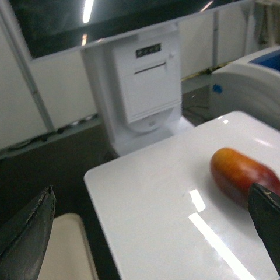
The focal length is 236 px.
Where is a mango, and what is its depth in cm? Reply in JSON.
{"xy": [243, 174], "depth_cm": 30.0}
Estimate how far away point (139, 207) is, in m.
0.354
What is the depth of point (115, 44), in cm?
37.4
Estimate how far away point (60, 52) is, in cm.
31.4
